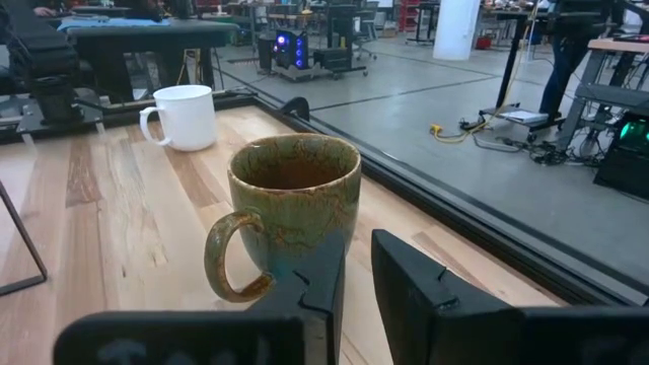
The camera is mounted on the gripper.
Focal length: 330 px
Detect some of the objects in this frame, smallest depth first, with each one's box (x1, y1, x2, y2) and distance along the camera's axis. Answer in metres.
- black metal frame: [0, 181, 48, 297], 0.285 m
- green ceramic mug: [204, 134, 361, 302], 0.299 m
- black metal frame: [103, 89, 649, 305], 0.336 m
- white mug: [140, 85, 216, 151], 0.498 m
- black desk: [66, 19, 238, 102], 0.889 m
- black computer tower: [594, 113, 649, 199], 2.168 m
- black computer tower: [274, 29, 309, 70], 4.996 m
- black metal frame: [327, 5, 366, 75], 5.127 m
- white cylindrical pillar: [433, 0, 481, 61], 5.689 m

